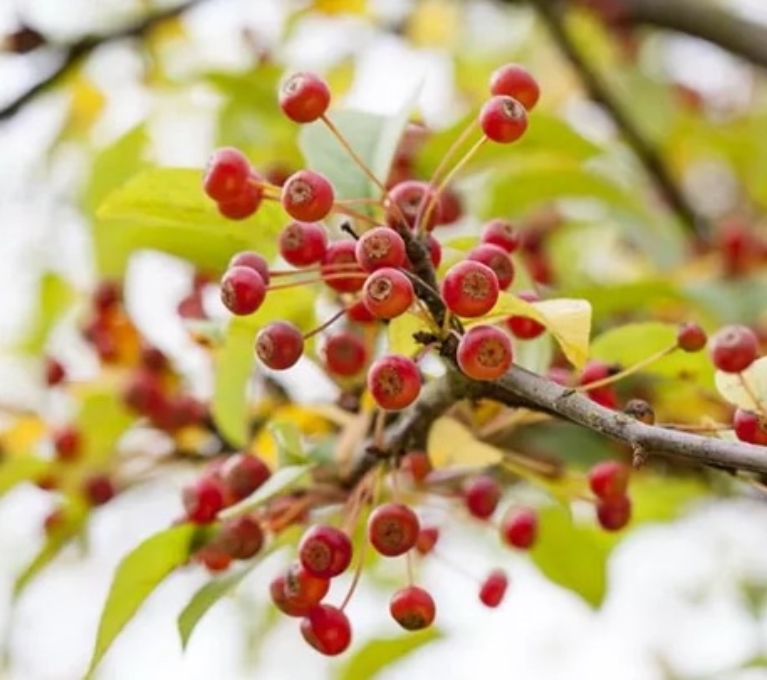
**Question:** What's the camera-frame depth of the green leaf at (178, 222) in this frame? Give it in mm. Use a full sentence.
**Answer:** The distance from the camera to the green leaf at (178, 222) is 479 mm.

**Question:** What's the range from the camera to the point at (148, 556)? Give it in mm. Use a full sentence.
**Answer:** The point at (148, 556) lies at roughly 479 mm from the camera.

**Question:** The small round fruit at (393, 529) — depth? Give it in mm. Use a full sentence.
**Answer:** The range from the camera to the small round fruit at (393, 529) is 439 mm.

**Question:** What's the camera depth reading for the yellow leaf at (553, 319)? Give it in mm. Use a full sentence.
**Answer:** The z-distance from the camera to the yellow leaf at (553, 319) is 416 mm.

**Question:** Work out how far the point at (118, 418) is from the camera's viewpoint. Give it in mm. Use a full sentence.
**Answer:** The depth of the point at (118, 418) is 612 mm.

